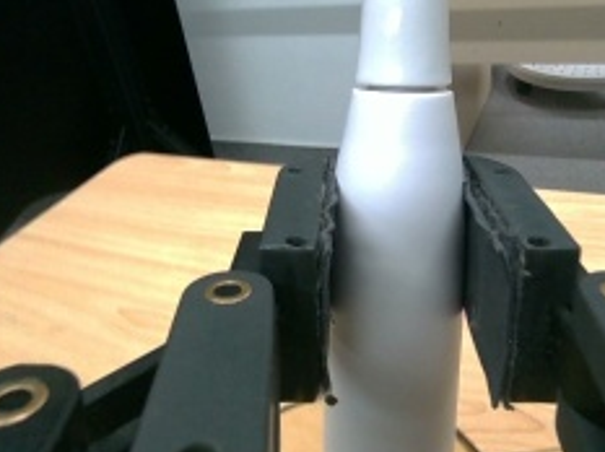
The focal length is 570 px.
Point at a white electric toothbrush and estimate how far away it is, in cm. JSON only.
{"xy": [398, 162], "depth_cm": 9.3}
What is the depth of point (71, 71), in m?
1.412
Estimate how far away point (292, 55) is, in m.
1.542
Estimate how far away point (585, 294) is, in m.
0.070
